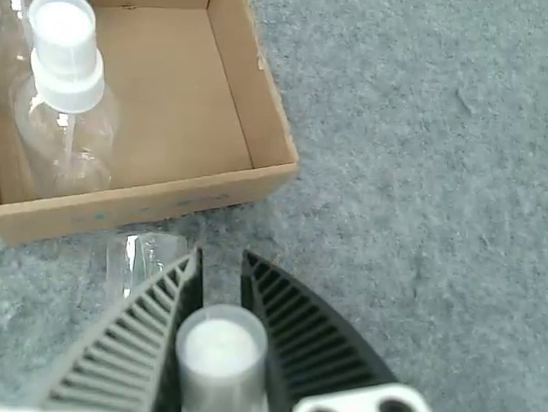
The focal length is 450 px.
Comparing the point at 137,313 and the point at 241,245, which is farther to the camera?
the point at 241,245

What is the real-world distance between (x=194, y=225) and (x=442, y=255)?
196 millimetres

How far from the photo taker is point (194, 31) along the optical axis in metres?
0.325

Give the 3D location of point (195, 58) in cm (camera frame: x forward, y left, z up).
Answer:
(32.1, 5.6, 10.4)

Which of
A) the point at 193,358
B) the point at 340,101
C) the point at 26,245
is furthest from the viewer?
the point at 340,101

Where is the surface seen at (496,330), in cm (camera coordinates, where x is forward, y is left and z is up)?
(35.9, -17.1, -9.6)

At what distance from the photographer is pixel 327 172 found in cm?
34.3

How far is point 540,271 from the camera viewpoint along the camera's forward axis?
1.287 feet

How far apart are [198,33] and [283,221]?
0.148 meters

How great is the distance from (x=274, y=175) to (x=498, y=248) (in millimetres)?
224

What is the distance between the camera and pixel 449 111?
0.402 meters

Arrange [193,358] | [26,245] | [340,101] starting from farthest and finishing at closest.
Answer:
[340,101] → [26,245] → [193,358]

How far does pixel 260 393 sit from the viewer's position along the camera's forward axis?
3.85 inches

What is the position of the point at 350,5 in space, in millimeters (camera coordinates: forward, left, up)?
(394, -65, 170)

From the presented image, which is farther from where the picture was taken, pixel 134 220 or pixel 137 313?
pixel 134 220

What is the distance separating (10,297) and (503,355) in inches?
13.49

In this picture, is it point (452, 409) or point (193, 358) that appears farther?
point (452, 409)

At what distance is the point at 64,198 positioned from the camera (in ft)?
0.691

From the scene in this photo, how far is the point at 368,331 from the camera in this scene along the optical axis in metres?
0.315

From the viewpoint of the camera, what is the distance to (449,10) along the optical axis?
432 mm

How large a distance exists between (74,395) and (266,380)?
39 mm

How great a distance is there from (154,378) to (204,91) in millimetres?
262

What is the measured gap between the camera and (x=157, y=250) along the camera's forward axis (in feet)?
0.865
